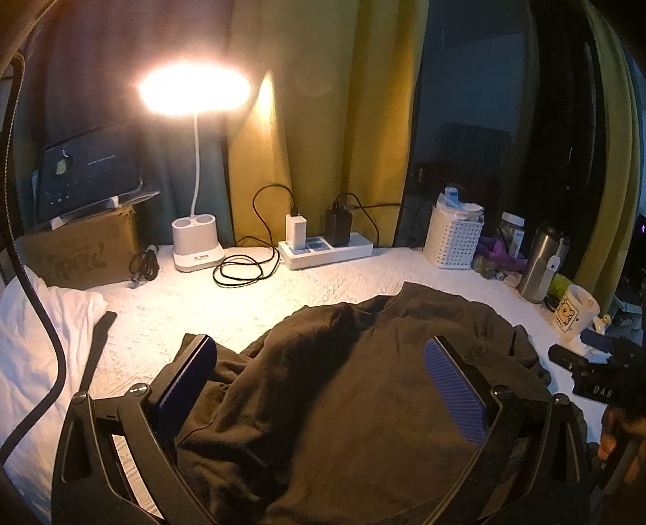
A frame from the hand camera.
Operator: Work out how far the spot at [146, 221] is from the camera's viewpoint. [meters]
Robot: 0.43 meters
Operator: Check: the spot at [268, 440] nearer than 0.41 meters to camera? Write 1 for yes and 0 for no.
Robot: 1
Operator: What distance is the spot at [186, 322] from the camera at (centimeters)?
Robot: 31 centimeters
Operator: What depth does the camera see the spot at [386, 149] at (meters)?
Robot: 0.42 meters
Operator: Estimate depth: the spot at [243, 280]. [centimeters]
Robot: 41 centimeters
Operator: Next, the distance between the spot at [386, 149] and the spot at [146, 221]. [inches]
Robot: 20 inches
